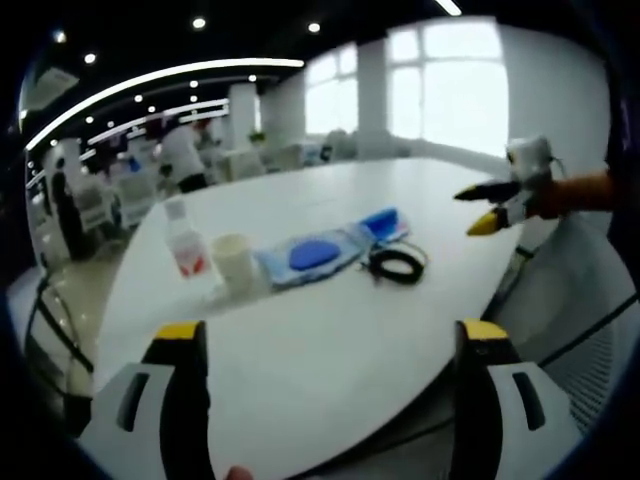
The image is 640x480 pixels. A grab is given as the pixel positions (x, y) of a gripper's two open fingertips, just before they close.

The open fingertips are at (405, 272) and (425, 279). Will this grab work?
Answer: Yes

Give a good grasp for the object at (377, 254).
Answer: [[364, 272], [389, 266]]

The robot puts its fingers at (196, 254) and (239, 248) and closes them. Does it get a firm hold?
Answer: No

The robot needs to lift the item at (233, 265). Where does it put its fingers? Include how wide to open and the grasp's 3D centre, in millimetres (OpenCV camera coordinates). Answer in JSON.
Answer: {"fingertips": [[210, 267], [257, 253]], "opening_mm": 87, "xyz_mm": [-157, 42, 329]}

